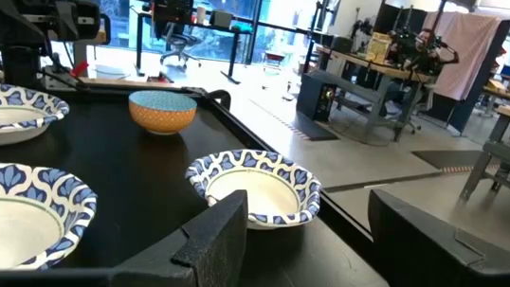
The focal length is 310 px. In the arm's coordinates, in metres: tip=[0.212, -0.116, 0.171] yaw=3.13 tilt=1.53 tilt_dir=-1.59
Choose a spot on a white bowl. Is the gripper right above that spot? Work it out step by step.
White bowl: pixel (40, 202)
Where the gripper would land: below the image
Offset right in the image ~ -0.235 m
Offset up in the image ~ 0.178 m
Image right, in the arm's axes = (cos(yaw), sin(yaw)) = (cos(3.13), sin(3.13)) = (-1.000, 0.012)
Image up, in the arm's axes = (-sin(yaw), cos(yaw)) = (-0.012, -1.000)
Move = offset right * image right + offset up * image up = -0.235 * (-1.000, 0.012) + 0.178 * (-0.012, -1.000) = (0.233, -0.181) m
New position = tip + move = (0.212, -0.116) + (0.233, -0.181) = (0.445, -0.297) m
Distance to move = sqrt(0.233**2 + (-0.181)**2) = 0.295 m
Lined up (within 0.02 m)? 0.295 >= 0.02, so no
